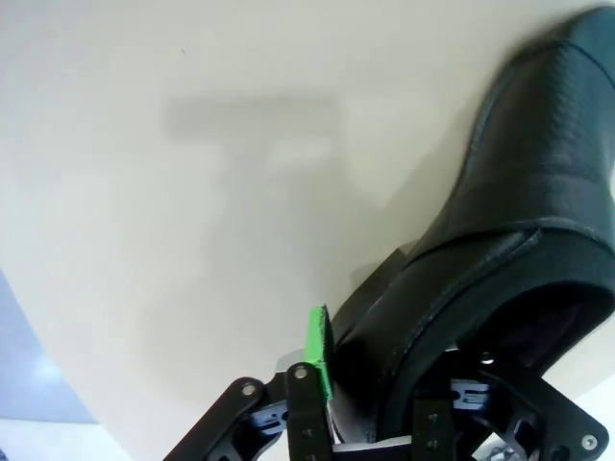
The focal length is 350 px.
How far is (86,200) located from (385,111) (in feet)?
0.502

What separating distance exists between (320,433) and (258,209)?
106 millimetres

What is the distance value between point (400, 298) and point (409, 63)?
10.2 centimetres

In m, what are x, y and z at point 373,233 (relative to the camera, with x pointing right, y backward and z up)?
(0.029, -0.167, 0.007)

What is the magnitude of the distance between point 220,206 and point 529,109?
0.476ft

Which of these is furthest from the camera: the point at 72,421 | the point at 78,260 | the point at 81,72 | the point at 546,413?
the point at 72,421

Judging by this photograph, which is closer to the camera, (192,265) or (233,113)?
(233,113)

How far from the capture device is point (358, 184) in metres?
0.157

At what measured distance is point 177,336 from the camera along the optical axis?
0.186 m

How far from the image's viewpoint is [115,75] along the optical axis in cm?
12.9

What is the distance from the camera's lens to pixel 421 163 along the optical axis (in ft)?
0.506

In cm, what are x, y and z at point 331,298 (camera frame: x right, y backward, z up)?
(0.9, -18.0, -2.7)

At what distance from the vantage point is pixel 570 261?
0.091 m

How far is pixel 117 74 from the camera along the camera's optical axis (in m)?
0.129

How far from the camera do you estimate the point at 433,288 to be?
99 mm

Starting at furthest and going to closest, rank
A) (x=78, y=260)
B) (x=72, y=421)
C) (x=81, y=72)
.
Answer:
1. (x=72, y=421)
2. (x=78, y=260)
3. (x=81, y=72)

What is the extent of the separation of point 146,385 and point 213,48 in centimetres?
20.4

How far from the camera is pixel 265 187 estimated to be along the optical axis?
15.5 cm

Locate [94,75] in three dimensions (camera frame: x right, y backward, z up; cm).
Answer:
(-10.4, -12.7, 8.2)

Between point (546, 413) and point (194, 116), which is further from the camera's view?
point (194, 116)

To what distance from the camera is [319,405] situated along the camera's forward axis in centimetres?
8.9

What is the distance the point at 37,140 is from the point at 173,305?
0.119 meters
